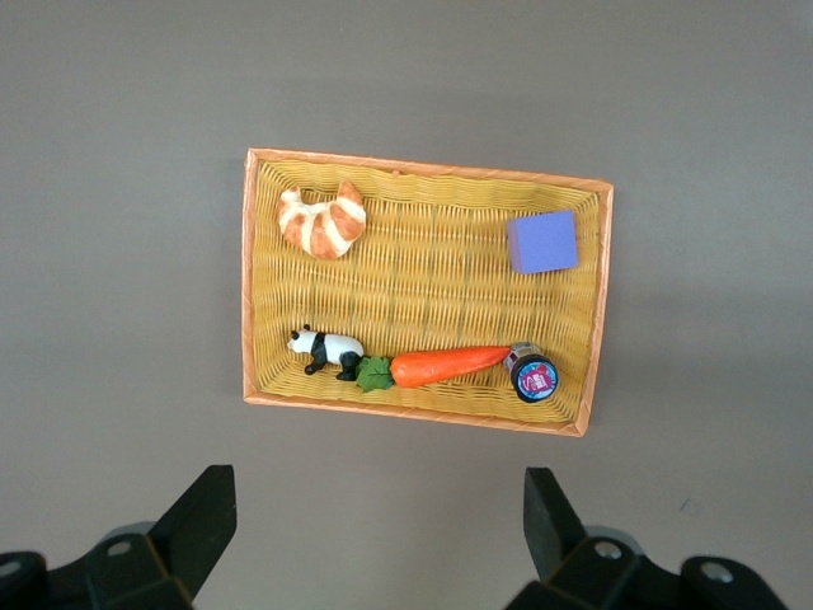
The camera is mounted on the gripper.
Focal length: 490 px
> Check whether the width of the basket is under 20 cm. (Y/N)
N
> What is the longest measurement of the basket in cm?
39.5 cm
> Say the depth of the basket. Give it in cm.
59.7 cm
